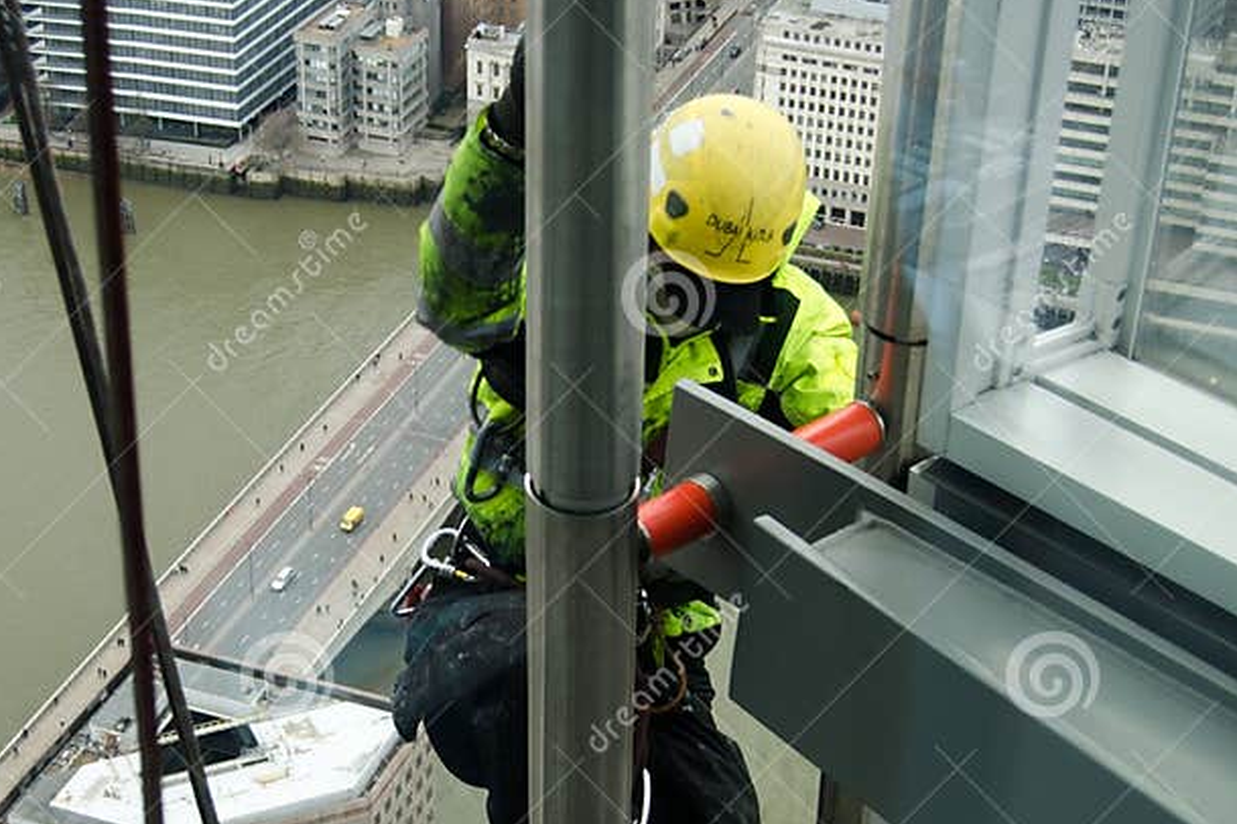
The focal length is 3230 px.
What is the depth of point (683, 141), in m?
4.57
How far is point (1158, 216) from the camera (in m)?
4.21
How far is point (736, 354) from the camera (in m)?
4.57
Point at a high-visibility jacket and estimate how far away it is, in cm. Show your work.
Location: (496, 315)
Edges: (423, 299), (841, 404)
Apparent size = sqrt((841 - 423)**2 + (404 - 299)**2) = 431 px
Physical size ~ 61.0 cm
Distance from the camera = focal length * physical size / apparent size = 3230 * 61.0 / 431 = 457.1 cm
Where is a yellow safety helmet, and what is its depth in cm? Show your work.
Location: (728, 187)
Edges: (720, 94), (734, 281)
Apparent size = sqrt((734 - 720)**2 + (281 - 94)**2) = 188 px
Physical size ~ 26.4 cm
Distance from the camera = focal length * physical size / apparent size = 3230 * 26.4 / 188 = 453.6 cm
